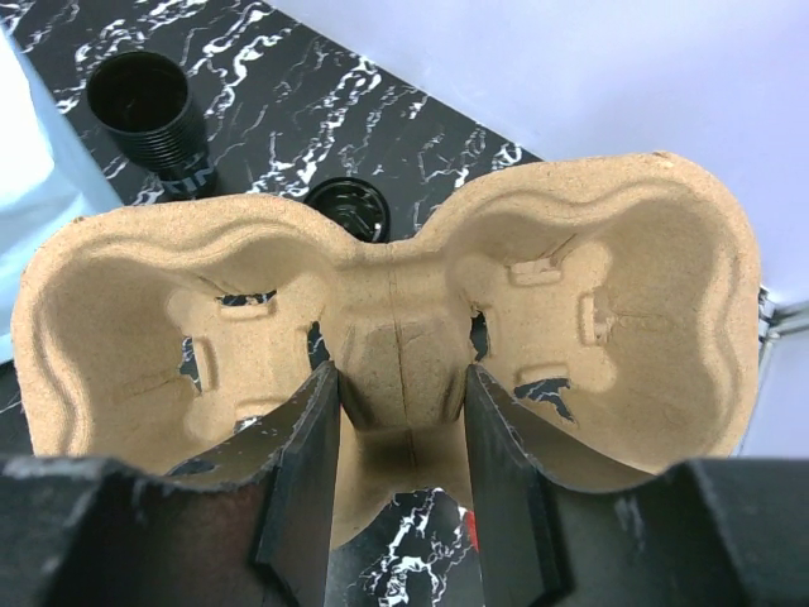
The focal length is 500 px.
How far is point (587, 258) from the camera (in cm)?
17.3
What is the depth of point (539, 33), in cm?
48.7
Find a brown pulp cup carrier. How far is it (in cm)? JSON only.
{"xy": [608, 271], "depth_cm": 17.4}
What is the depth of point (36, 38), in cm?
59.1
